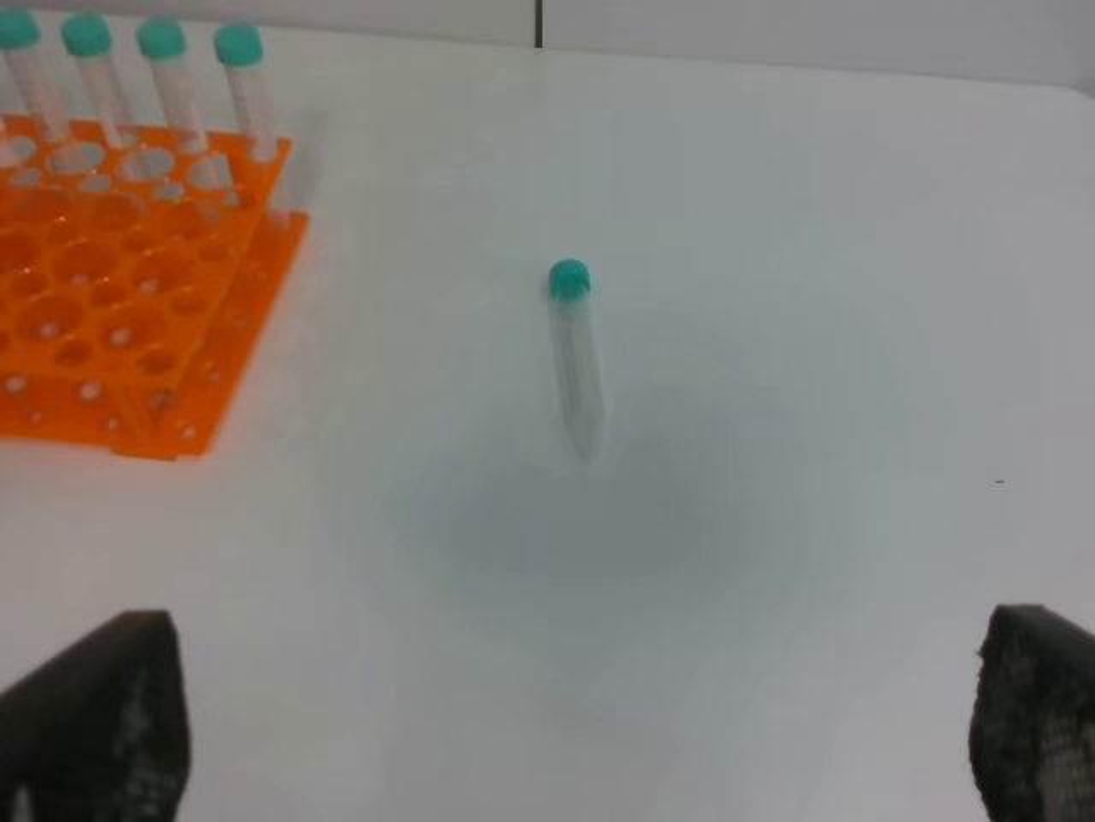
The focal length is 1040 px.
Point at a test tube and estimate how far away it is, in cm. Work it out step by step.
Pixel: (572, 312)
Endpoints: (556, 363), (598, 358)
Apparent size = sqrt((598 - 556)**2 + (363 - 358)**2) = 42 px
True size ~ 2.0 cm
Depth = focal length * true size / apparent size = 1040 * 2.0 / 42 = 49.5 cm
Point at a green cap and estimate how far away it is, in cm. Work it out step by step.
Pixel: (236, 43)
Endpoints: (214, 45), (260, 45)
Apparent size = 260 - 214 = 46 px
True size ~ 2.0 cm
Depth = focal length * true size / apparent size = 1040 * 2.0 / 46 = 45.2 cm
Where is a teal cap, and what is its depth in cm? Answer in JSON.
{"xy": [161, 38], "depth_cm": 45.8}
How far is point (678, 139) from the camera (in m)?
0.597
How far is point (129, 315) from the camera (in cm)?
43.2
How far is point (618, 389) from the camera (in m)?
0.462
